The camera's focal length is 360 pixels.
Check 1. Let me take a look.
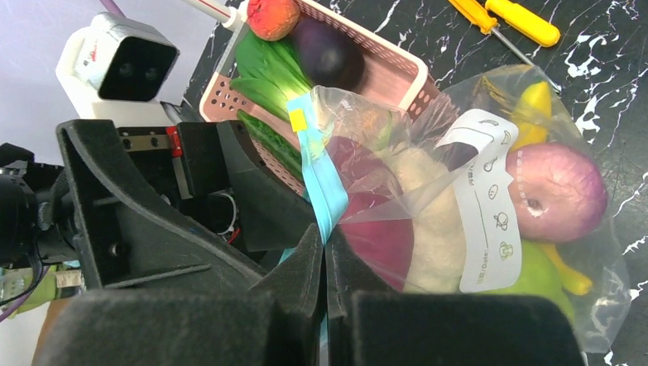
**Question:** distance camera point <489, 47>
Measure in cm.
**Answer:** about 37.3 centimeters

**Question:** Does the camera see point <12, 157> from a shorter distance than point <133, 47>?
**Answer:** no

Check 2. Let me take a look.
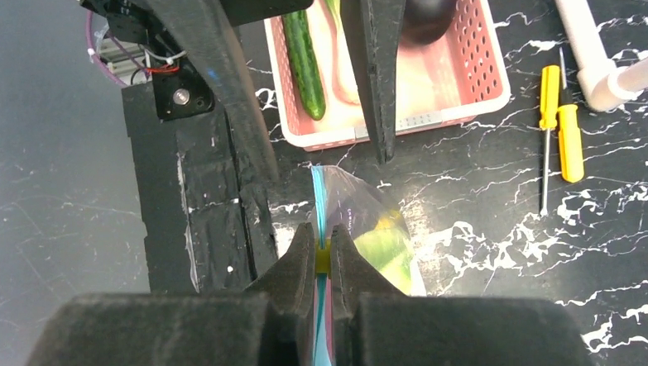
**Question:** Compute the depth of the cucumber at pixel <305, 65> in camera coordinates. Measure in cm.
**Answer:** about 39.4 centimeters

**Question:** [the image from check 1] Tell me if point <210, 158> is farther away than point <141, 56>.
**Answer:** yes

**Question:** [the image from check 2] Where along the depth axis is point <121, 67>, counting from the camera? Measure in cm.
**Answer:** about 45.0 centimeters

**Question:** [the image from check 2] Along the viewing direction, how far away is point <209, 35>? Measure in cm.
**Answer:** about 10.8 centimeters

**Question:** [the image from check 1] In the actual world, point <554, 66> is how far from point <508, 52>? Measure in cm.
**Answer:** about 4.8 centimeters

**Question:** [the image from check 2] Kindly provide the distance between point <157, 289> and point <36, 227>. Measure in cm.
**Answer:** about 17.4 centimeters

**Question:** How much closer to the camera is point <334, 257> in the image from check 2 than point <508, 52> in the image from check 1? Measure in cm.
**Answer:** 25.6 centimeters

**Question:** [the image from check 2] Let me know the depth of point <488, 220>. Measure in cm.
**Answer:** about 38.3 centimeters

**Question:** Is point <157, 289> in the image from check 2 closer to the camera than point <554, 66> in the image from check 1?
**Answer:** no

